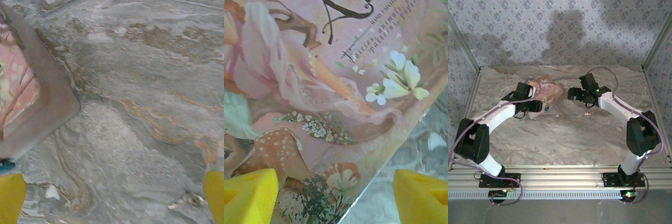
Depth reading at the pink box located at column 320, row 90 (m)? From the viewpoint of this photo, the pink box located at column 320, row 90 is 0.101 m away.
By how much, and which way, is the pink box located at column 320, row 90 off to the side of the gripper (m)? The lateral move that lines the hand up with the pink box located at column 320, row 90 is 0.008 m to the left.
